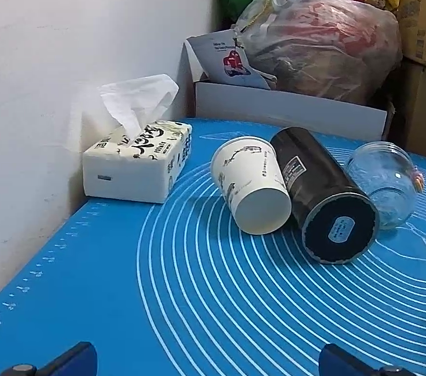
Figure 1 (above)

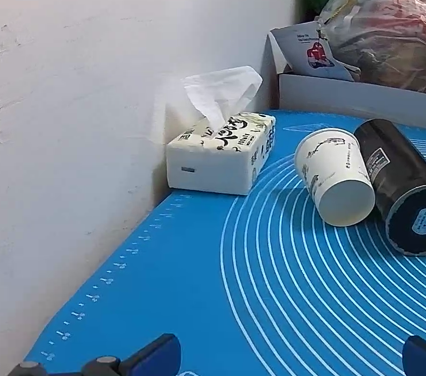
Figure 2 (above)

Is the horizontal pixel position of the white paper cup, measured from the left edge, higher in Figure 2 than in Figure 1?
Yes.
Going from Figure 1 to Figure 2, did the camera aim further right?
No.
